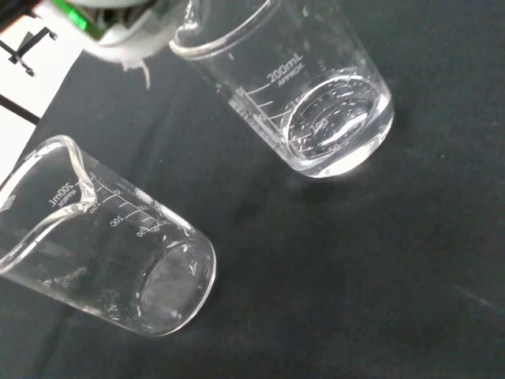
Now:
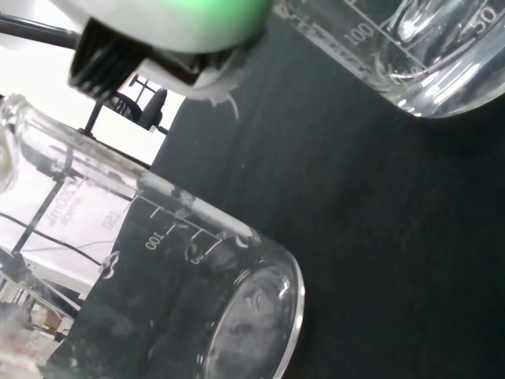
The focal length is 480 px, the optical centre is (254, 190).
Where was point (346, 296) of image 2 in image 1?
[242, 267]
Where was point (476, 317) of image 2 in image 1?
[304, 284]
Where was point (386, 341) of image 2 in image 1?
[262, 292]
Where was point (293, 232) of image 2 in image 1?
[206, 222]
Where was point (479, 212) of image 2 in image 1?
[312, 236]
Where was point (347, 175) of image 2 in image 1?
[245, 195]
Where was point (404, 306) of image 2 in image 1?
[272, 276]
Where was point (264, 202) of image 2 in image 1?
[181, 195]
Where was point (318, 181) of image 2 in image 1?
[224, 192]
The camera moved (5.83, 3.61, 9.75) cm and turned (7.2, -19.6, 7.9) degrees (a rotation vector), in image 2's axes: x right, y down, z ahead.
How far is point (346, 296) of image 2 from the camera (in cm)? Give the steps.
Match in image 1: (242, 267)
Lens distortion: small
Without the rotation = (242, 267) rotated by (-7.2, 19.6, -7.9) degrees = (430, 326)
Disparity in x = 430 - 346 = 84 px
Pixels from centre = 430 - 254 = 176 px
Depth = (focal length * move right - pixels from centre * move ahead) / disparity = (480 * 5.83 - 176 * 9.75) / 84 = (2798.4 - 1716) / 84 = 1082.4 / 84 = 12.9 cm
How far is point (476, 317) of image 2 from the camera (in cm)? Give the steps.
Match in image 1: (304, 284)
Lens distortion: small
Without the rotation = (304, 284) rotated by (-7.2, 19.6, -7.9) degrees = (508, 342)
Disparity in x = 508 - 476 = 32 px
Pixels from centre = 508 - 254 = 254 px
Depth = (focal length * move right - pixels from centre * move ahead) / disparity = (480 * 5.83 - 254 * 9.75) / 32 = (2798.4 - 2476.5) / 32 = 321.9 / 32 = 10.1 cm
